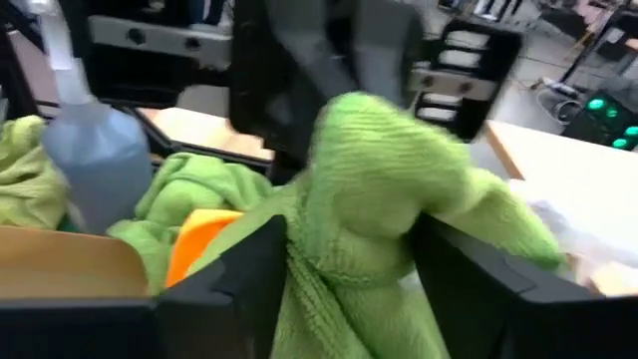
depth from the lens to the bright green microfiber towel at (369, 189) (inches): 3.2
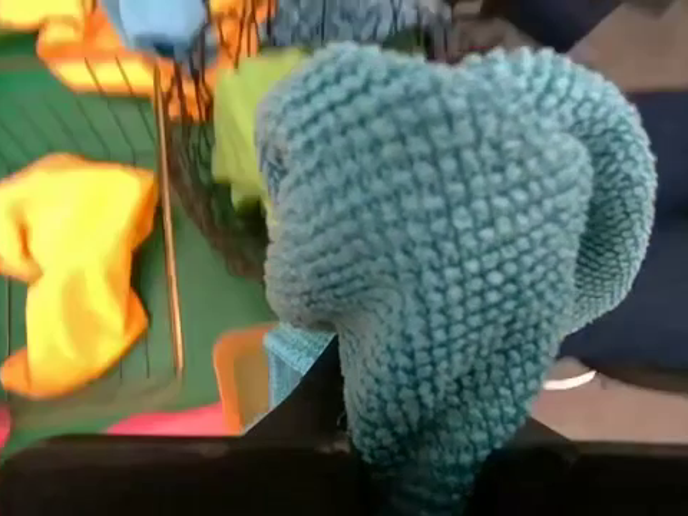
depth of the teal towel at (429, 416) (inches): 2.5
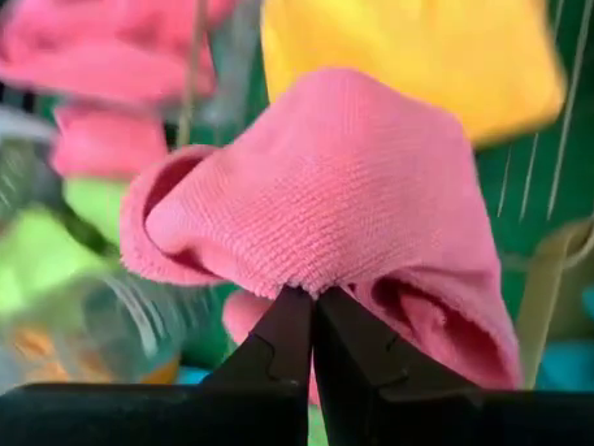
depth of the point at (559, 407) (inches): 1.4
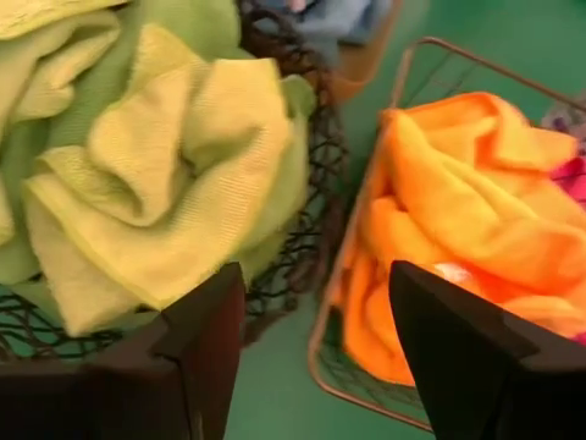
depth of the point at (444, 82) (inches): 18.4
